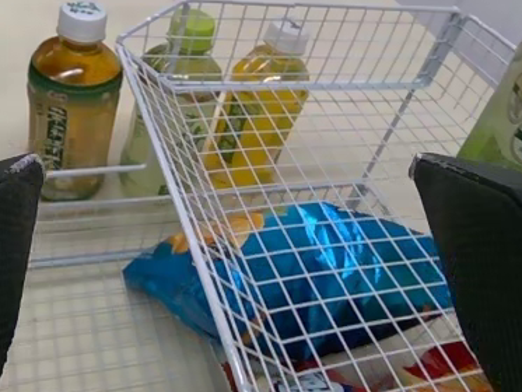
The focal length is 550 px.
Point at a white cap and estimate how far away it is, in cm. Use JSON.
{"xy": [83, 18], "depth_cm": 32.3}
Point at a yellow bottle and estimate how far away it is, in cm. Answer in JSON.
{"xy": [258, 118], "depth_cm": 38.3}
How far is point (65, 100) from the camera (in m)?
0.338
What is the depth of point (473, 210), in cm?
8.3
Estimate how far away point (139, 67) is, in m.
0.274
